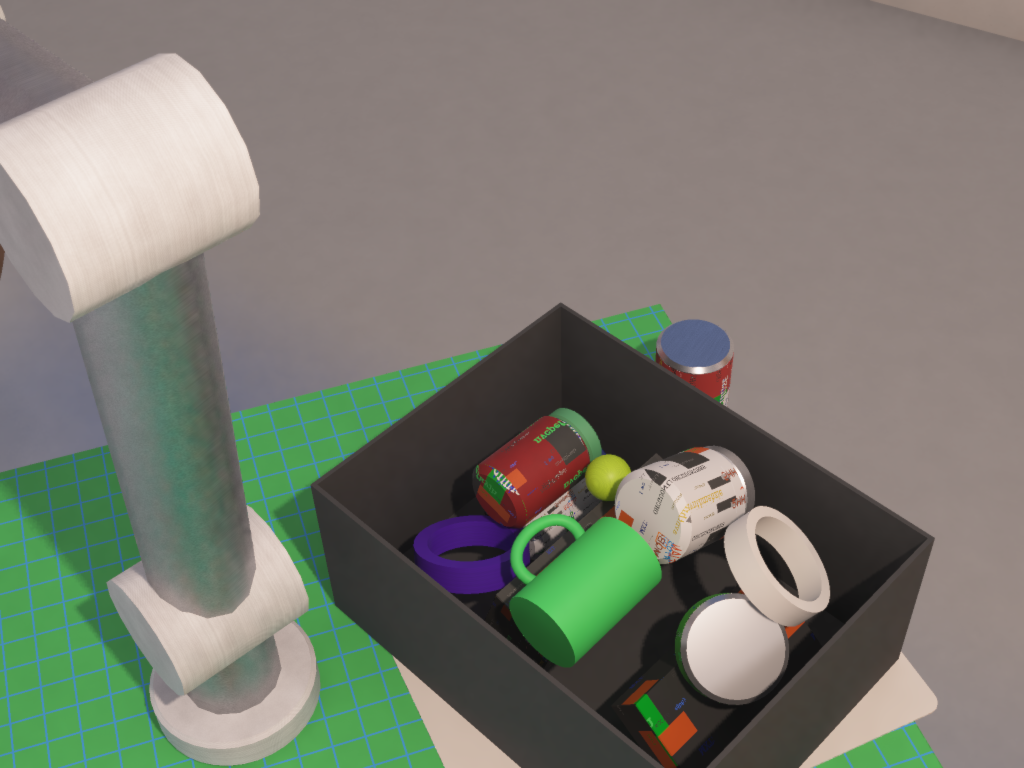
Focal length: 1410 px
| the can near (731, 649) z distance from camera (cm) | 108.6 |
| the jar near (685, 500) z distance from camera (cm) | 110.6 |
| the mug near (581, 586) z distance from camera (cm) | 109.1 |
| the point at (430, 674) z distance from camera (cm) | 119.3 |
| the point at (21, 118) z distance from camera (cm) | 73.3 |
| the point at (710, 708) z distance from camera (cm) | 111.8 |
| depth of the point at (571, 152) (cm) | 301.6 |
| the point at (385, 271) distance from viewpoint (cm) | 276.6 |
